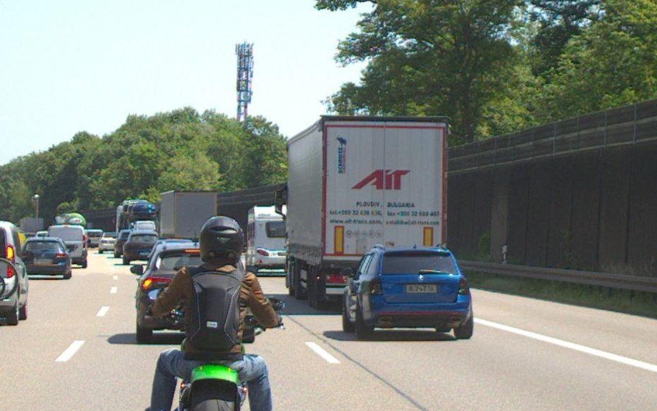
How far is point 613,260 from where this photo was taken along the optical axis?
6810 cm

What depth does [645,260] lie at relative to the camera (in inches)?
2499

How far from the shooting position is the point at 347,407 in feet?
73.4

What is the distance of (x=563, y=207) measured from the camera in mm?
76237

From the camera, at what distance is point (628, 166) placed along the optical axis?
6651 centimetres

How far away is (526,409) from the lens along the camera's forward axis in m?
22.2

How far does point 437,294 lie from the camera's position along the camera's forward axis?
122 feet
